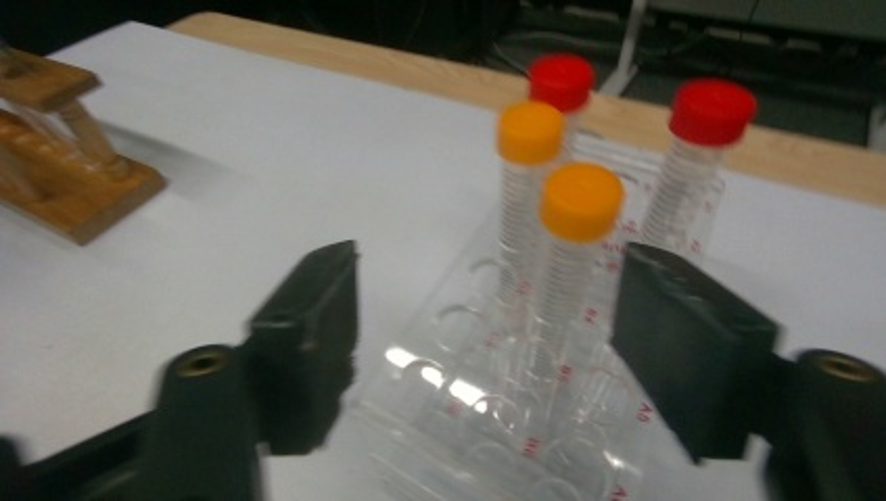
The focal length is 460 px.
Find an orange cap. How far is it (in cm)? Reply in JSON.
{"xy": [581, 197], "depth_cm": 11.4}
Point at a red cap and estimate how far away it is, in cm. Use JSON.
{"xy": [715, 105], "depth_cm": 12.8}
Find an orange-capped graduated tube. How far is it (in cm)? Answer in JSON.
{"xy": [529, 120], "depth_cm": 13.8}
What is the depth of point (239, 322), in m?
0.241
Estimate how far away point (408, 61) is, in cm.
47.8
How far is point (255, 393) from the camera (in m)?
0.067
